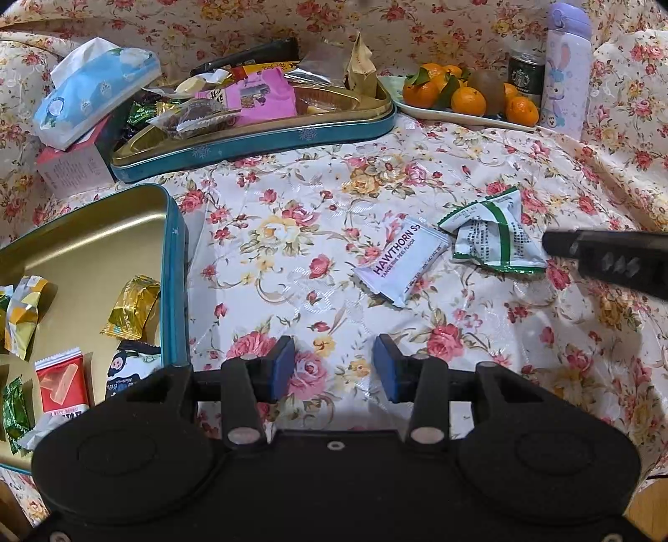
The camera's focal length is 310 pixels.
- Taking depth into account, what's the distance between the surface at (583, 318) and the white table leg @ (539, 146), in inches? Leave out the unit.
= White table leg not visible
- Where along the depth axis is the white Hawthorn snack packet, counting from the camera, in inches? Leave out the unit.
= 7.1
- Give the depth of the teal tin @ (173, 267) relative to the camera. In inches, please. Leave out the unit.
= 6.6
- Are the camera and the surface at (117, 252) separated by more than 3 in?
= Yep
- Please tell me the depth of the lilac bottle as seen from the camera. In inches, please. Leave out the unit.
= 9.2
- Can the camera see the kiwi right now?
= Yep
